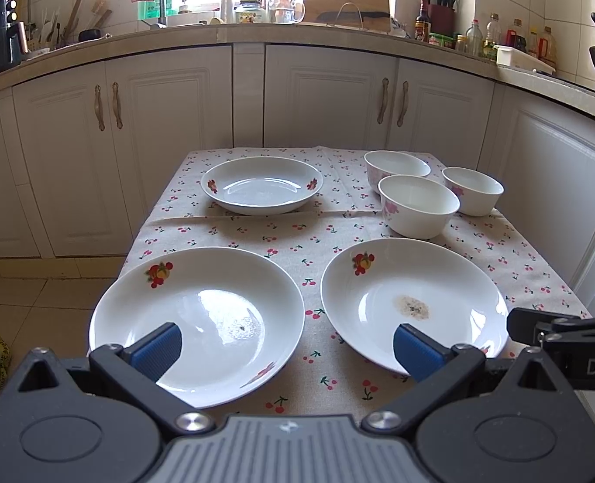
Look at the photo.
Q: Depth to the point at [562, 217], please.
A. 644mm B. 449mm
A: A
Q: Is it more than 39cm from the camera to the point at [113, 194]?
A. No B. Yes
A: B
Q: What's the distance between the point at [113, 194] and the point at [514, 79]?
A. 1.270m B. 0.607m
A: A
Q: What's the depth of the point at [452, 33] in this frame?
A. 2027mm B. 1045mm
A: B
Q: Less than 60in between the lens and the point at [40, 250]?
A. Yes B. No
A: A
